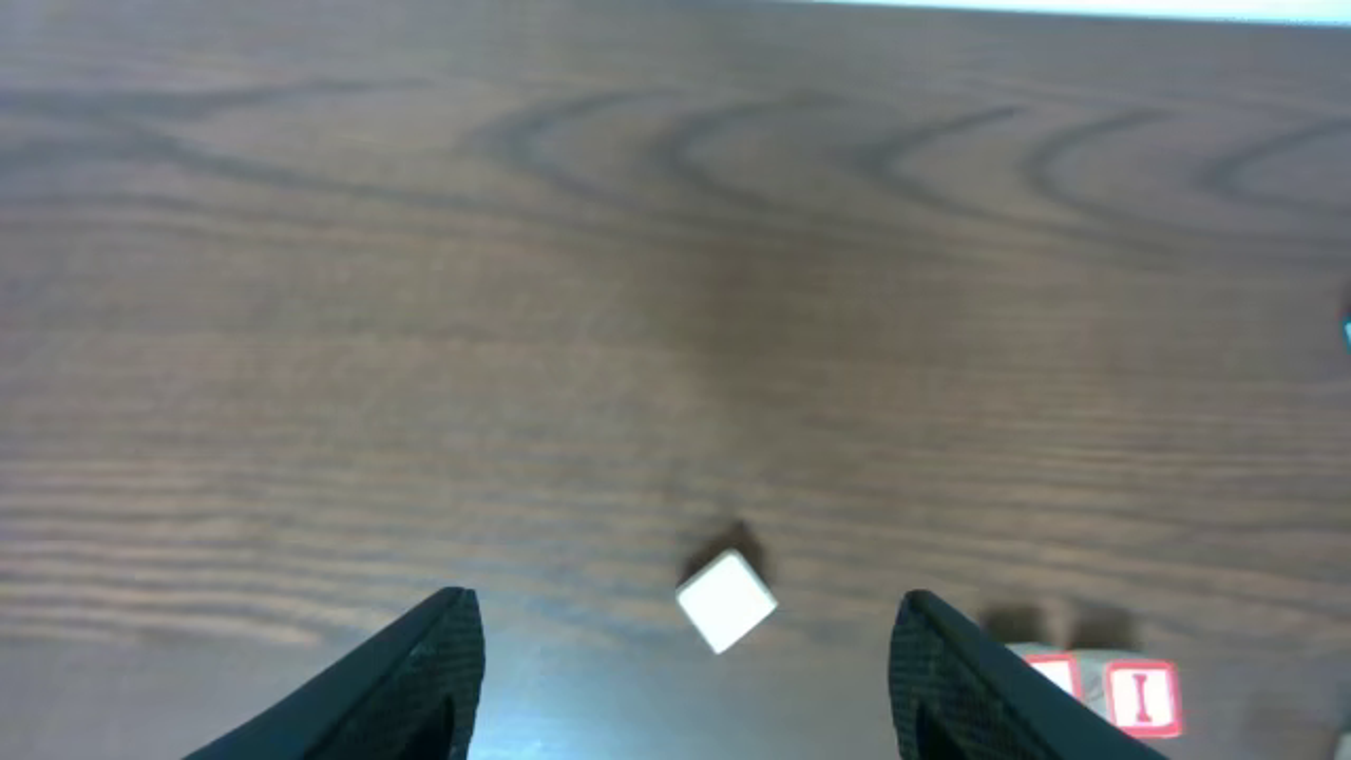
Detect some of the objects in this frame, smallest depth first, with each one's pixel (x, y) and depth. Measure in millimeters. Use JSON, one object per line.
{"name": "red and white letter block", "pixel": [1140, 697], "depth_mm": 290}
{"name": "white cube", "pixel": [725, 600], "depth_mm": 291}

